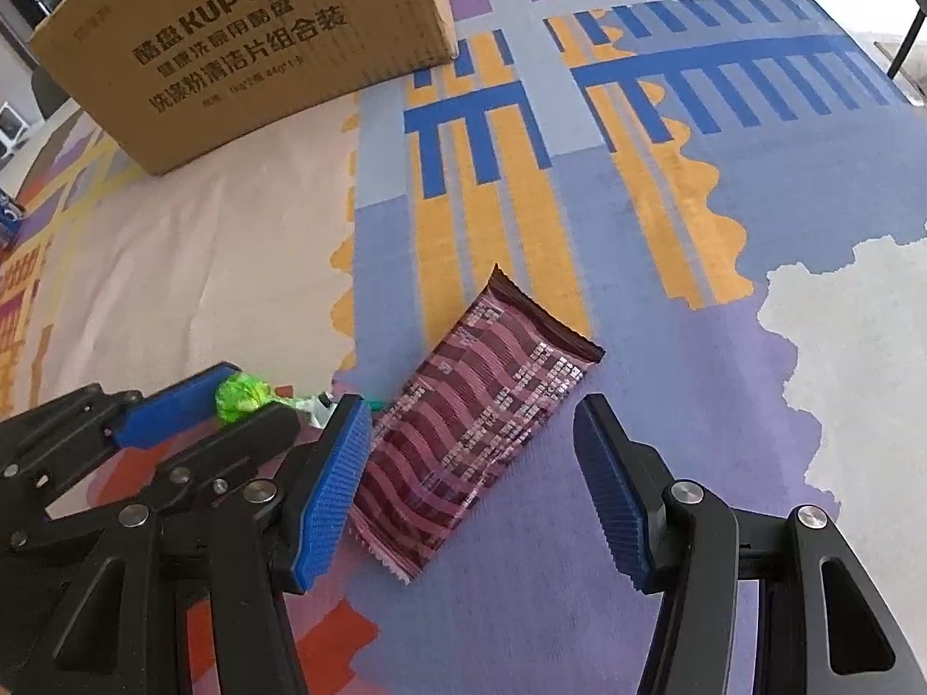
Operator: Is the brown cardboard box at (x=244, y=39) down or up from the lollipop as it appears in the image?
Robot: up
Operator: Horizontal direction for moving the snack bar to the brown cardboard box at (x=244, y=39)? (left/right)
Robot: left
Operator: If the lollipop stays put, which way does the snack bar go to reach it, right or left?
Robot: left
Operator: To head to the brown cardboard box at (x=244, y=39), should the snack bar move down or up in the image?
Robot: up
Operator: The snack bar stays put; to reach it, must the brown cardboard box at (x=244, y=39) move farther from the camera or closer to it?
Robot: closer
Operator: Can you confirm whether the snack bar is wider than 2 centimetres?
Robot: yes
